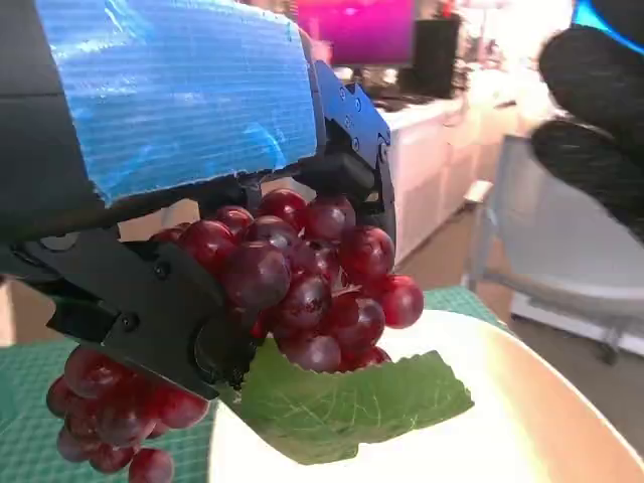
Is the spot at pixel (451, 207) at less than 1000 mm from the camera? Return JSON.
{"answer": false}

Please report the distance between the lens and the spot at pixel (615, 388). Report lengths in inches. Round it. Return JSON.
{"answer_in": 58}

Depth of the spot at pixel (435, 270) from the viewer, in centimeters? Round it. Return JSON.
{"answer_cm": 220}

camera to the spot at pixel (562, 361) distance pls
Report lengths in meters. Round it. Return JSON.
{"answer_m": 1.59}

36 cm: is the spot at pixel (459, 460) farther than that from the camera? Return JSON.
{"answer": false}

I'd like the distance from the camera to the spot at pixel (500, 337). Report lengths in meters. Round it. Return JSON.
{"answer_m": 0.32}

